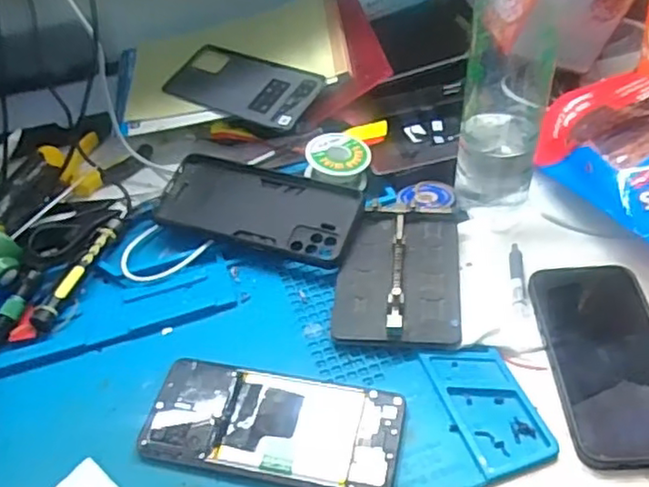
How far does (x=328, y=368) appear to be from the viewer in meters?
0.440

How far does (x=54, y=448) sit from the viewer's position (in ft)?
1.348

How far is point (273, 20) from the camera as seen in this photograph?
2.175ft

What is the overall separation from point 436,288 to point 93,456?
25.4 centimetres

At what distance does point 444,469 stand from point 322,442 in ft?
0.241

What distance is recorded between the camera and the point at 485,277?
48.3cm

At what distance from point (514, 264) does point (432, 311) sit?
3.34 inches

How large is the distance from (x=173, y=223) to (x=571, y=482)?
0.338 m

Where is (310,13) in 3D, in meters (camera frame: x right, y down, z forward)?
(-0.014, -0.231, 0.654)

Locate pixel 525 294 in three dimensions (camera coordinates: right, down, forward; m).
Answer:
(0.144, 0.037, 0.468)

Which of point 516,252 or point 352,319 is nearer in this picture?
point 352,319

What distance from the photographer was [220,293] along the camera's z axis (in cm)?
48.9

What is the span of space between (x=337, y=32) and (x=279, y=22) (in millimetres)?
73

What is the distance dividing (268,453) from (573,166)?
0.333m

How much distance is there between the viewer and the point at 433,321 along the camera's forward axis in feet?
1.476

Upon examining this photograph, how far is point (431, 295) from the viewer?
46.7cm

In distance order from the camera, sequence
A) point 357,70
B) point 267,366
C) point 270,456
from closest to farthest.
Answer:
1. point 270,456
2. point 267,366
3. point 357,70

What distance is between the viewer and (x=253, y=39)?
0.649 meters

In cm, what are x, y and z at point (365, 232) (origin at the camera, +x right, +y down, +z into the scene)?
(3.2, -0.9, 51.2)

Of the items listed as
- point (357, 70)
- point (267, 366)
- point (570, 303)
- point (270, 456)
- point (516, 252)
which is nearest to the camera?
point (270, 456)

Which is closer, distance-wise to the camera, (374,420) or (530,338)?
(374,420)

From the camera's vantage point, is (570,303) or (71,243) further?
(570,303)

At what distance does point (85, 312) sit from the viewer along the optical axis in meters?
0.481
